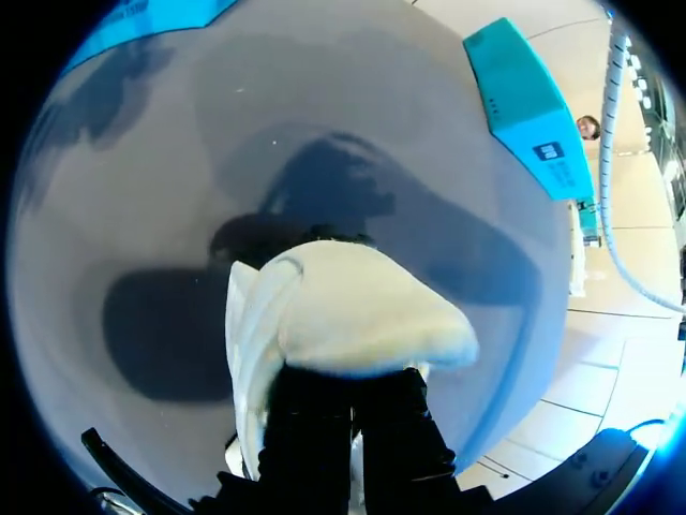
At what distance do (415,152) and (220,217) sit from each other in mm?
176

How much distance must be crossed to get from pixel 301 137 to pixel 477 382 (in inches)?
13.78

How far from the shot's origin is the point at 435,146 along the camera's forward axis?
205mm

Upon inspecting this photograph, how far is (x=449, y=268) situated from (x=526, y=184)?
0.30m

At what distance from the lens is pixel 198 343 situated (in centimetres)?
11.5

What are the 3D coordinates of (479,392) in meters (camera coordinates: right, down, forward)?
(0.179, 0.190, 0.259)

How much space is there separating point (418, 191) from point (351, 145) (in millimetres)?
74

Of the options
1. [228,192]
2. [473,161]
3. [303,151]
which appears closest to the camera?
[228,192]

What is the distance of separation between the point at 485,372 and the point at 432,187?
0.26 metres

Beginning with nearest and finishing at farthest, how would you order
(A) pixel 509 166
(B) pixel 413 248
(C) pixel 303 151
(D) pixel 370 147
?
(C) pixel 303 151
(D) pixel 370 147
(B) pixel 413 248
(A) pixel 509 166

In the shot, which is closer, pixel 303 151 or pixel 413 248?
pixel 303 151

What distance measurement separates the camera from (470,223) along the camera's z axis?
22.8 cm

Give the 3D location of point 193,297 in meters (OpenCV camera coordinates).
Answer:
(-0.105, 0.022, 0.115)

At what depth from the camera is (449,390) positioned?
0.22m

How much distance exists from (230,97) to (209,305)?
153mm

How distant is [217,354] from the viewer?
121 millimetres

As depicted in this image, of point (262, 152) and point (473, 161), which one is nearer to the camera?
point (262, 152)

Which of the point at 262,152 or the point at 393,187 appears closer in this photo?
the point at 262,152

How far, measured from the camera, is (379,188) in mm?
174

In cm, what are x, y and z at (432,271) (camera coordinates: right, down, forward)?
(6.9, 0.7, 20.1)

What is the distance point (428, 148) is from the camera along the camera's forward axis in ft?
0.66

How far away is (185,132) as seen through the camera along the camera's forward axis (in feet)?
0.34

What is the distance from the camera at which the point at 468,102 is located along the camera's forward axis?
0.24 metres
